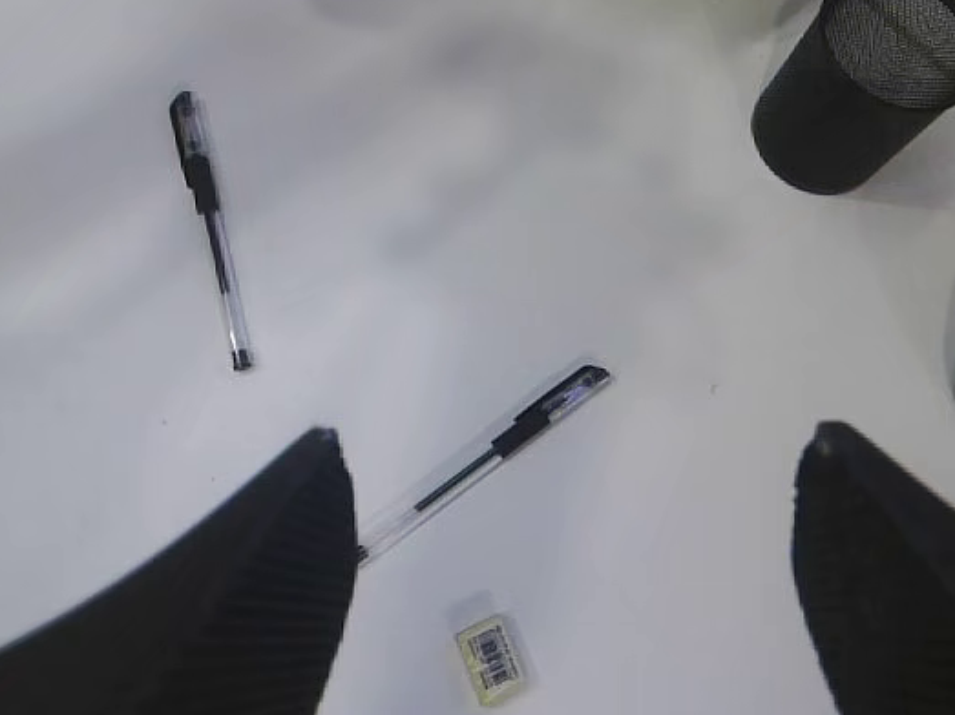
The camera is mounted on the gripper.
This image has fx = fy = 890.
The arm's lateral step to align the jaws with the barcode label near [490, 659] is 33 mm to the left.
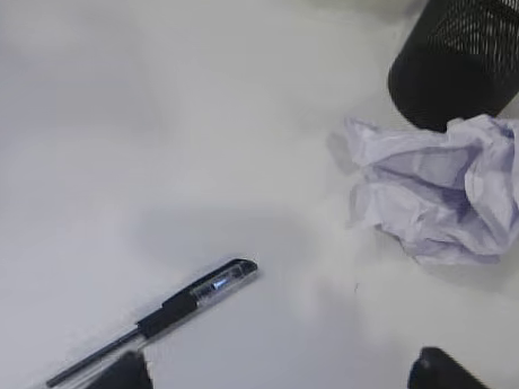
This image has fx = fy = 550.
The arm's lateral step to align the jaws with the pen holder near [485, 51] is 119 mm to the right.
